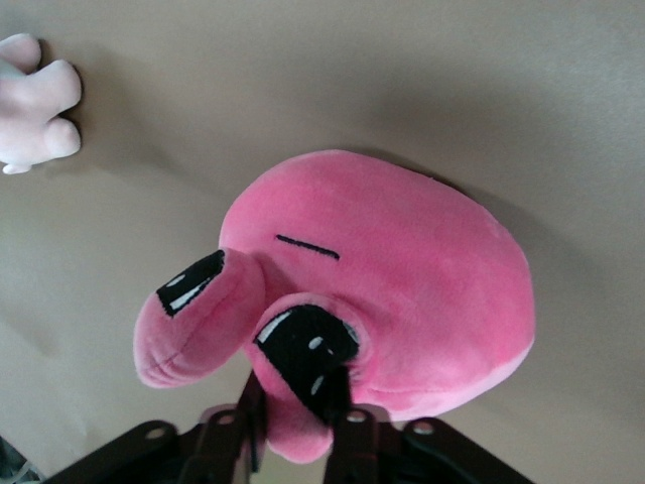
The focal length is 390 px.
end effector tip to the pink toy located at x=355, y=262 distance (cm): 5.7
